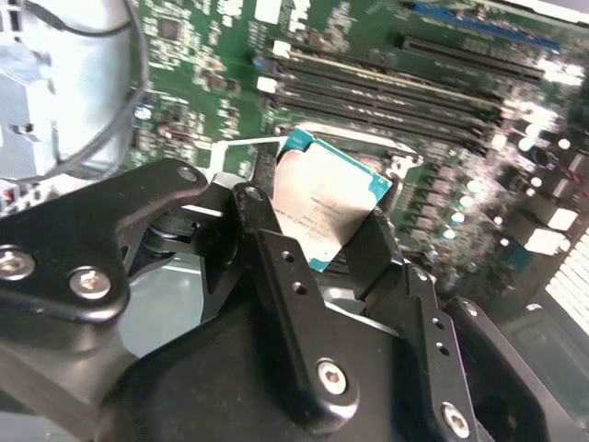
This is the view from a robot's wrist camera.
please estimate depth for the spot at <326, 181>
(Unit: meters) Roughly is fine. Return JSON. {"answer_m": 0.14}
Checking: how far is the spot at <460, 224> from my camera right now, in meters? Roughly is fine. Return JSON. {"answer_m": 0.28}
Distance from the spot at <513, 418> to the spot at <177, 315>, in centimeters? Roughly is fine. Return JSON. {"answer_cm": 21}
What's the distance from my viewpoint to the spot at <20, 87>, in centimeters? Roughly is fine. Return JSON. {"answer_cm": 14}
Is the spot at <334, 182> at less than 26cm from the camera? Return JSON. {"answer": true}
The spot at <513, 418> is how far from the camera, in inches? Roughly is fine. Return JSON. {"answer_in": 3}
